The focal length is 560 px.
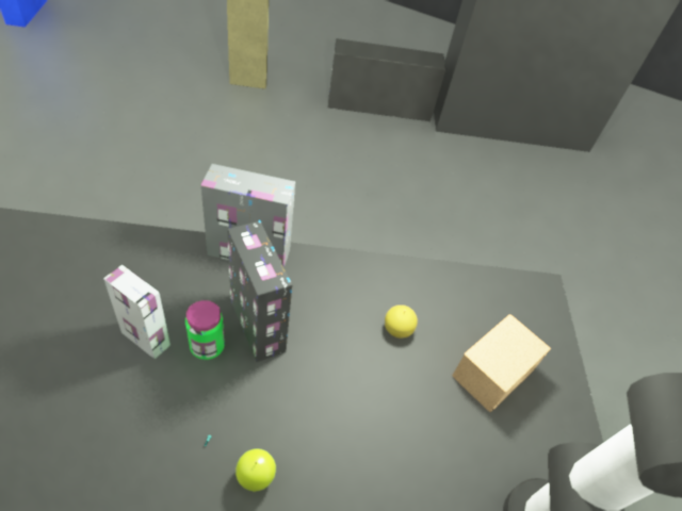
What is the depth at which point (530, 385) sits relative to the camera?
1.120 meters

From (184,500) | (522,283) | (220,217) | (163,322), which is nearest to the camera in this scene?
(184,500)

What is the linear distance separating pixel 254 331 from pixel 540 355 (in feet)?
1.781

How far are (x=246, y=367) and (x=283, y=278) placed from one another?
0.237m

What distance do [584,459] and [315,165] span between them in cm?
212.5

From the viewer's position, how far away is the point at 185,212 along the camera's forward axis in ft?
7.968

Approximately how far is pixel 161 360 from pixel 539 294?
83.0cm

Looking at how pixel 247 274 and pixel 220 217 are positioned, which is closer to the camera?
pixel 247 274

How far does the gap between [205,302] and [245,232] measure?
0.151 metres

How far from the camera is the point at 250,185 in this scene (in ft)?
3.560

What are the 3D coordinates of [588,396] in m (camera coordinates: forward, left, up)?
(1.121, -0.497, -0.283)

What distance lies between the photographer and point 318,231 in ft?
8.044

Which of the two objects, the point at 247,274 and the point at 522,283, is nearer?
the point at 247,274

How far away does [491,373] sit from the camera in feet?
3.368

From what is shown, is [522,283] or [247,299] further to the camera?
[522,283]

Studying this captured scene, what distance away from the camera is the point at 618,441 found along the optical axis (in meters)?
0.705

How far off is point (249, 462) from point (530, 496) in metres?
0.474

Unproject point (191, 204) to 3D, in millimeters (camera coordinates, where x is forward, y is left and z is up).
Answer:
(2460, 658, 223)

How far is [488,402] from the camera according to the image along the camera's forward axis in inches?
41.78

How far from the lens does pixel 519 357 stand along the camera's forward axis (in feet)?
3.465

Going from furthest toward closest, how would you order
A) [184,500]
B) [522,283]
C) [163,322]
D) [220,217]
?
[522,283], [220,217], [163,322], [184,500]

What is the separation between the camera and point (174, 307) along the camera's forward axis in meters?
1.136

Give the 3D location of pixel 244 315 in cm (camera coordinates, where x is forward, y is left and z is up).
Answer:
(106.3, 18.3, -11.4)
